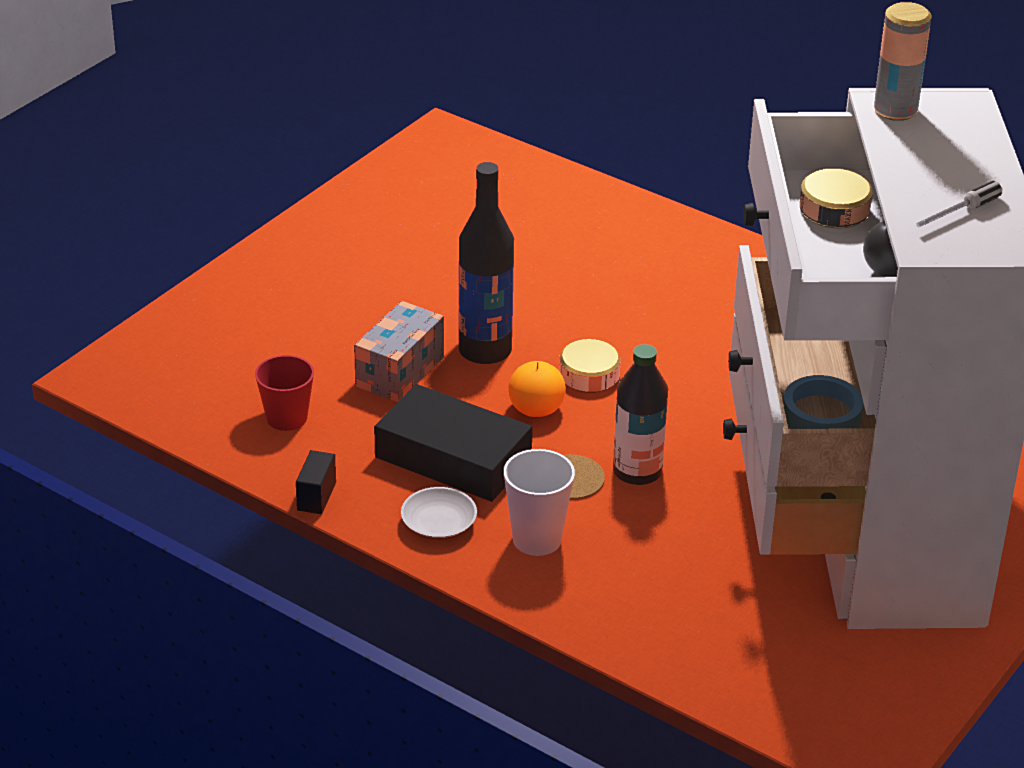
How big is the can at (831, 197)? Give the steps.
Real size ≈ 8.4 cm
Opposite edges: (800, 194), (870, 202)
Apparent size = √((870 - 800)² + (202 - 194)²) = 70 px
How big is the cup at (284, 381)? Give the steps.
Real size ≈ 10.2 cm
Opposite edges: (284, 355), (284, 430)
Apparent size = 430 - 355 = 75 px
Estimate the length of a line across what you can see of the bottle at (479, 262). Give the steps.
Real size ≈ 7.4 cm
Opposite edges: (459, 262), (513, 262)
Apparent size = 513 - 459 = 54 px
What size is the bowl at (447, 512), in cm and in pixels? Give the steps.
Real size ≈ 9.7 cm
Opposite edges: (401, 512), (476, 512)
Apparent size = 476 - 401 = 75 px
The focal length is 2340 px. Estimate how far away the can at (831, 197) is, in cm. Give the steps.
Distance from the camera = focal length · real size / apparent size = 2340 · 8.4 / 70 = 280.8 cm
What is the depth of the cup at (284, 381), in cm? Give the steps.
Distance from the camera = focal length · real size / apparent size = 2340 · 10.2 / 75 = 318.2 cm
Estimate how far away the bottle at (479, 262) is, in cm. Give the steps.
Distance from the camera = focal length · real size / apparent size = 2340 · 7.4 / 54 = 320.7 cm
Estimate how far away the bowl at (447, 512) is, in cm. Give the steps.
Distance from the camera = focal length · real size / apparent size = 2340 · 9.7 / 75 = 302.6 cm
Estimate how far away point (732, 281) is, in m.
3.458
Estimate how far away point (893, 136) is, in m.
2.759
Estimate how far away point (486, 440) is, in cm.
306.7
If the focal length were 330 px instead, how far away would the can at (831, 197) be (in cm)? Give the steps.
Distance from the camera = focal length · real size / apparent size = 330 · 8.4 / 70 = 39.6 cm
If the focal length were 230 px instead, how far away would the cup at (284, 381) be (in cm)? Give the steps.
Distance from the camera = focal length · real size / apparent size = 230 · 10.2 / 75 = 31.3 cm
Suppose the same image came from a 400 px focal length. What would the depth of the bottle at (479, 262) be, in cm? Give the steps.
Distance from the camera = focal length · real size / apparent size = 400 · 7.4 / 54 = 54.8 cm
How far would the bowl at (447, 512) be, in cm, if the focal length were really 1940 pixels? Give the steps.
Distance from the camera = focal length · real size / apparent size = 1940 · 9.7 / 75 = 250.9 cm
